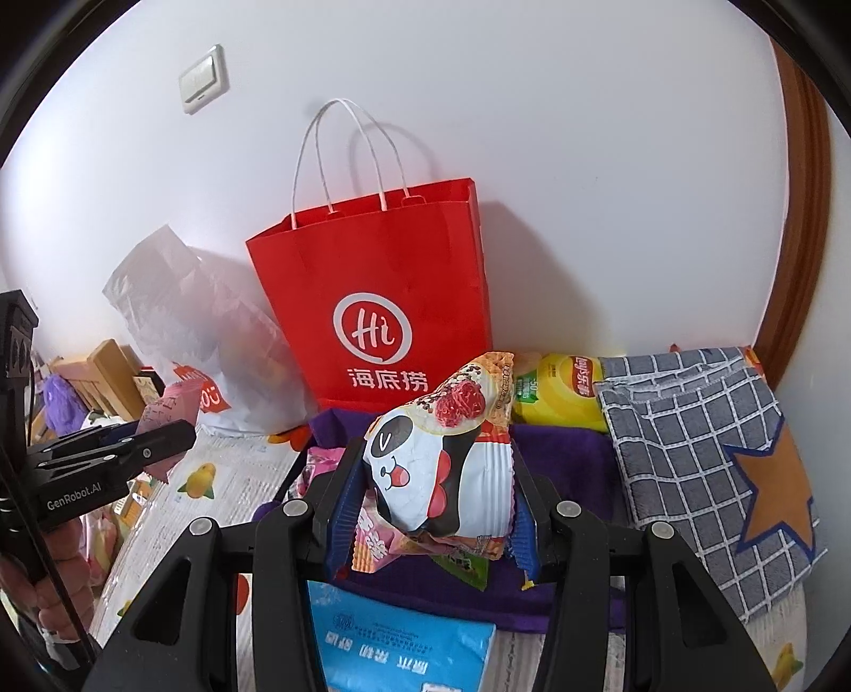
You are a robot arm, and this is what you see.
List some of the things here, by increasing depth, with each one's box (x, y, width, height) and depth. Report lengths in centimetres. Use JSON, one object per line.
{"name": "green snack package", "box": [430, 550, 60, 41], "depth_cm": 23.6}
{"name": "red paper bag", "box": [247, 172, 244, 239], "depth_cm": 29.5}
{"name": "white plastic bag", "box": [103, 226, 212, 208], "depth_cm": 29.7}
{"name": "purple cloth bag", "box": [310, 409, 313, 224], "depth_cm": 30.3}
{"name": "yellow chip bag", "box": [513, 353, 95, 79], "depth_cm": 36.5}

